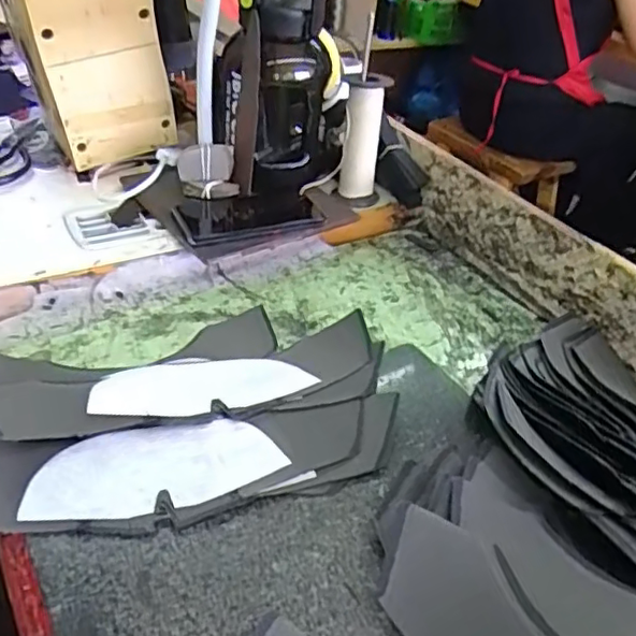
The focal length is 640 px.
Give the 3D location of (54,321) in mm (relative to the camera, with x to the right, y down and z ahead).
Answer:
(-248, 4, 601)

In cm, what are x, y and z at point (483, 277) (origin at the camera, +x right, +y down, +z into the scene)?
(19.0, -4.6, 73.2)

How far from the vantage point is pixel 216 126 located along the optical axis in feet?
2.455

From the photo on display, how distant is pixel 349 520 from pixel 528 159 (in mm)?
1538

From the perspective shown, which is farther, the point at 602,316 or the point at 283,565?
the point at 602,316

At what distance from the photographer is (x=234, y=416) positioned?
45.3 cm

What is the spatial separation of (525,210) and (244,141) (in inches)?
12.79

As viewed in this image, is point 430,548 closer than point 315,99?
Yes

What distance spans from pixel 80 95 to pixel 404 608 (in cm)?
63.8

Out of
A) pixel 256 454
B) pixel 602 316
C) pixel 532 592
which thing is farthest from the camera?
pixel 602 316

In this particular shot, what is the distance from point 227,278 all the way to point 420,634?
1.394 feet

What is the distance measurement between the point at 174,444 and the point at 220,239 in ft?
0.936

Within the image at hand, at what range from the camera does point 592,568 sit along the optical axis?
37.9cm

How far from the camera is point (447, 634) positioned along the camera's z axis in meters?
0.348

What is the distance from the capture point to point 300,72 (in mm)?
719

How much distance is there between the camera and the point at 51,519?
39.3 cm

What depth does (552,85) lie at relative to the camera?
1.638 m

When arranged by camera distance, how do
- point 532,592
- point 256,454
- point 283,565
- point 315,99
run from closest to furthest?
point 532,592
point 283,565
point 256,454
point 315,99

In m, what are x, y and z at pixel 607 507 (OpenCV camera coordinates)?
(0.178, 0.117, 0.393)

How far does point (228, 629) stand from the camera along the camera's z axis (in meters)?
0.358

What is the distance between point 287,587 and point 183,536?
0.236ft

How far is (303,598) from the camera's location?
0.377 metres
